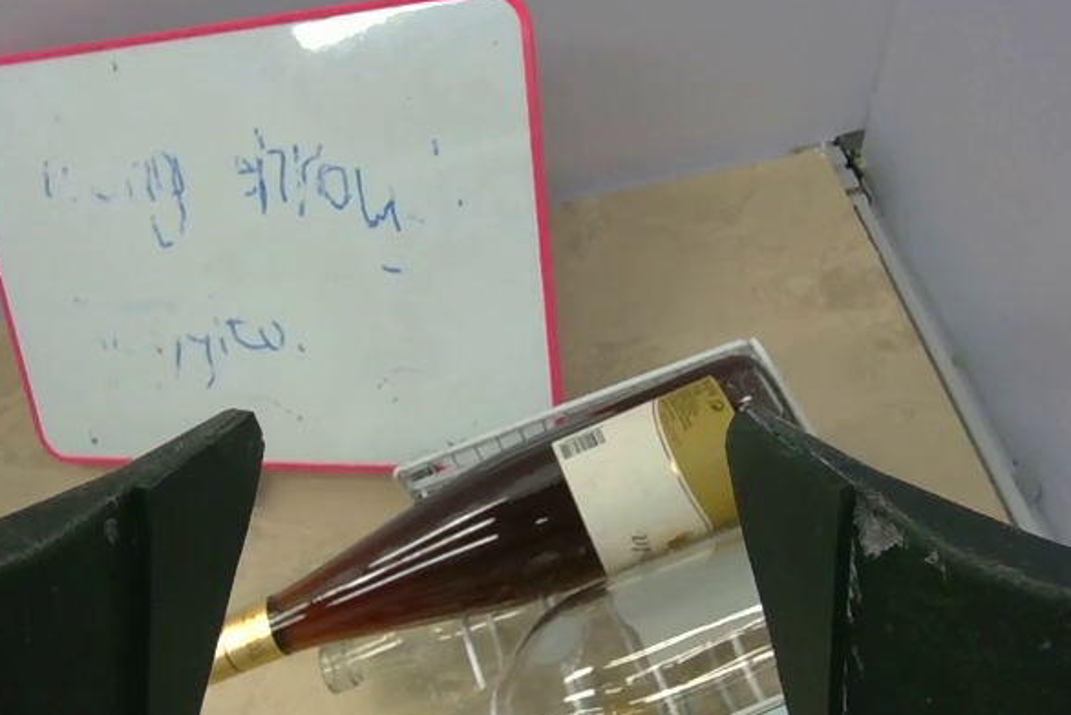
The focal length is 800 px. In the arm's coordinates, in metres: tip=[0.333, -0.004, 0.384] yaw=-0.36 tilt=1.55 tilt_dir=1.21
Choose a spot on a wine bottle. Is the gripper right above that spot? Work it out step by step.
Wine bottle: pixel (638, 686)
Spot straight below the gripper: (610, 701)
Offset right in the image ~ 0.012 m
Offset up in the image ~ 0.005 m
Image right, in the arm's axes = (cos(yaw), sin(yaw)) = (cos(-0.36), sin(-0.36)) = (0.936, -0.352)
Image up, in the arm's axes = (-sin(yaw), cos(yaw)) = (0.352, 0.936)
Move = offset right * image right + offset up * image up = 0.012 * (0.936, -0.352) + 0.005 * (0.352, 0.936) = (0.013, 0.000) m
Target = tip + move = (0.333, -0.004) + (0.013, 0.000) = (0.346, -0.004) m
Length of the move = sqrt(0.013**2 + 0.000**2) = 0.013 m
Lined up (within 0.02 m)? 0.013 < 0.02, so yes
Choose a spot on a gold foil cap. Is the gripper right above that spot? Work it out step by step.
Gold foil cap: pixel (245, 642)
Spot straight below the gripper: (610, 701)
Offset right in the image ~ -0.171 m
Offset up in the image ~ 0.037 m
Image right, in the arm's axes = (cos(yaw), sin(yaw)) = (cos(-0.36), sin(-0.36)) = (0.936, -0.352)
Image up, in the arm's axes = (-sin(yaw), cos(yaw)) = (0.352, 0.936)
Move = offset right * image right + offset up * image up = -0.171 * (0.936, -0.352) + 0.037 * (0.352, 0.936) = (-0.147, 0.095) m
Target = tip + move = (0.333, -0.004) + (-0.147, 0.095) = (0.186, 0.091) m
Length of the move = sqrt((-0.147)**2 + 0.095**2) = 0.175 m
Lined up (within 0.02 m)? 0.175 >= 0.02, so no
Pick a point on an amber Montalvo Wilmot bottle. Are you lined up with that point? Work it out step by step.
Amber Montalvo Wilmot bottle: pixel (607, 494)
Spot straight below the gripper: (610, 701)
Offset right in the image ~ 0.008 m
Offset up in the image ~ 0.081 m
Image right, in the arm's axes = (cos(yaw), sin(yaw)) = (cos(-0.36), sin(-0.36)) = (0.936, -0.352)
Image up, in the arm's axes = (-sin(yaw), cos(yaw)) = (0.352, 0.936)
Move = offset right * image right + offset up * image up = 0.008 * (0.936, -0.352) + 0.081 * (0.352, 0.936) = (0.036, 0.073) m
Target = tip + move = (0.333, -0.004) + (0.036, 0.073) = (0.369, 0.069) m
Length of the move = sqrt(0.036**2 + 0.073**2) = 0.081 m
Lined up (within 0.02 m)? 0.081 >= 0.02, so no
